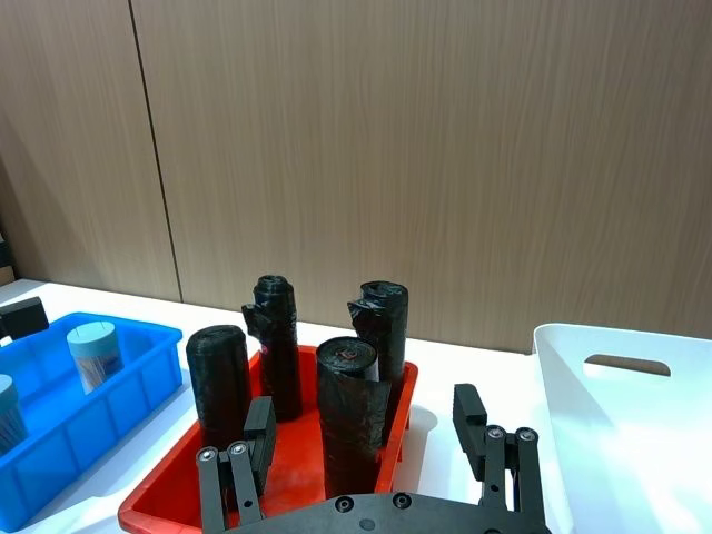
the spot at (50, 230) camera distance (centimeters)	80.5
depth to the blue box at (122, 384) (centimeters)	45.1
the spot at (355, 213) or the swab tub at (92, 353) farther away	spot at (355, 213)
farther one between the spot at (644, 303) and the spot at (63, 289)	spot at (63, 289)
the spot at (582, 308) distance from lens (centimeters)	56.3
